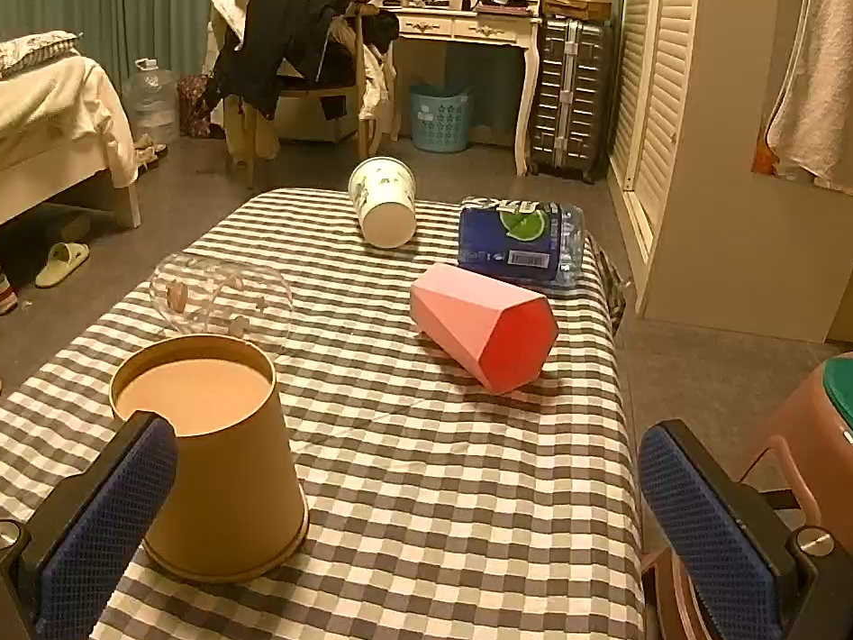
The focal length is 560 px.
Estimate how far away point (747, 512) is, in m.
0.07
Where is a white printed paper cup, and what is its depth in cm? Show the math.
Location: (383, 200)
Edge pixels: (352, 202), (415, 202)
Size in the image = 415 - 352 = 63 px
Real size ≈ 6.2 cm
Distance = focal length · real size / size in the image = 560 · 6.2 / 63 = 55.1 cm
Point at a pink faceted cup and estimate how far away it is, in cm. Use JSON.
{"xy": [483, 324], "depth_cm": 33.1}
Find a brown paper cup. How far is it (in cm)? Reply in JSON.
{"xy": [222, 464], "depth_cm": 19.5}
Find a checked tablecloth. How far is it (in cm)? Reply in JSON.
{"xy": [465, 518], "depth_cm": 25.7}
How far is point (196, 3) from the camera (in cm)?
300.1
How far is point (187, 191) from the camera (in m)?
2.12
